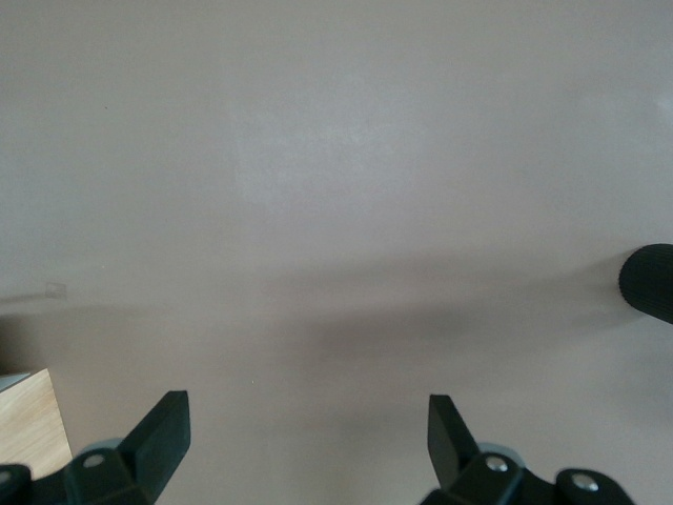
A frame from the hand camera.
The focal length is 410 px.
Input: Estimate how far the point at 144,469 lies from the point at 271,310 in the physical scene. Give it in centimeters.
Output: 44.6
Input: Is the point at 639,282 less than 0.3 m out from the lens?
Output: No
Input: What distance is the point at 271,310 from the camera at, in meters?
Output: 0.561
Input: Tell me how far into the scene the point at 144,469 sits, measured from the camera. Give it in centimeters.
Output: 11.7
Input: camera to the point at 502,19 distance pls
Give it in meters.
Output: 0.505
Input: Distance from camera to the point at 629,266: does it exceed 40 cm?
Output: Yes
